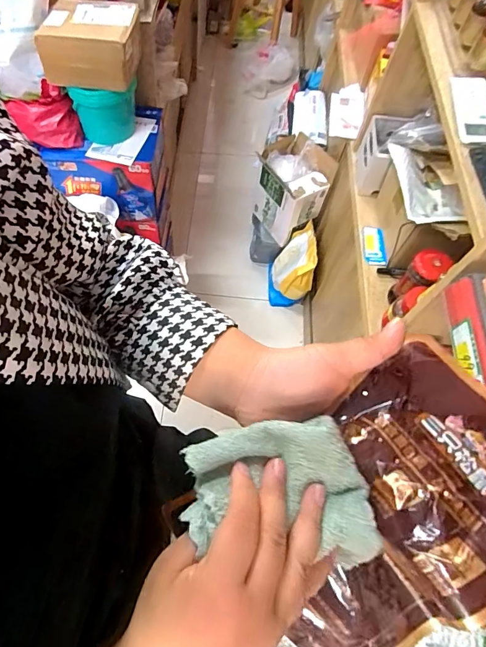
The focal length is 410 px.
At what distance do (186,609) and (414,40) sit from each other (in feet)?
3.40

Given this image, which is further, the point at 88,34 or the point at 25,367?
the point at 88,34

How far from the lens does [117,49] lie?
767 millimetres

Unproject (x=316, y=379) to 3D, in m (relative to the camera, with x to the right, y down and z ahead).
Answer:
(0.042, 0.037, 0.300)

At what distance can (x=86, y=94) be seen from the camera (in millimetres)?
855

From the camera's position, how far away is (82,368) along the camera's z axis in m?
0.24

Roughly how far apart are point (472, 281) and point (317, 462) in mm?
406

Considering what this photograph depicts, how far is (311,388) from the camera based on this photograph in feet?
0.99

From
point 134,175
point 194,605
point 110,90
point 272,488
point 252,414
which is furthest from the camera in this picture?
point 134,175

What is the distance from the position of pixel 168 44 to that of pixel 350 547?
152.2cm

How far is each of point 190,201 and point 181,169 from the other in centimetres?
16.3

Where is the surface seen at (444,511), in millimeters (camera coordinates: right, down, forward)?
(111, 111, 282)

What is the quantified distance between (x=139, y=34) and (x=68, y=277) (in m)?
0.88

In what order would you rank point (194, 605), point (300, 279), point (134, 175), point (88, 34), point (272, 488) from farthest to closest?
point (300, 279) → point (134, 175) → point (88, 34) → point (272, 488) → point (194, 605)

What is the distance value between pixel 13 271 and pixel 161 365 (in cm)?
15.1

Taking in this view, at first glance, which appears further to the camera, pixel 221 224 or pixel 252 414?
pixel 221 224

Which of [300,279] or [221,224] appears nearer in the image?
[300,279]

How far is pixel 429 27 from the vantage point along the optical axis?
2.765 ft

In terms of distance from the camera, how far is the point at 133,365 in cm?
33.7

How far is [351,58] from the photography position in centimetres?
127.3

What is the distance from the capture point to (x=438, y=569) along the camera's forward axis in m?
0.28

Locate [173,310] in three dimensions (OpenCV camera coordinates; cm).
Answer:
(-6.3, -1.2, 32.7)

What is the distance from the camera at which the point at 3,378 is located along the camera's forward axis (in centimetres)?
18.5
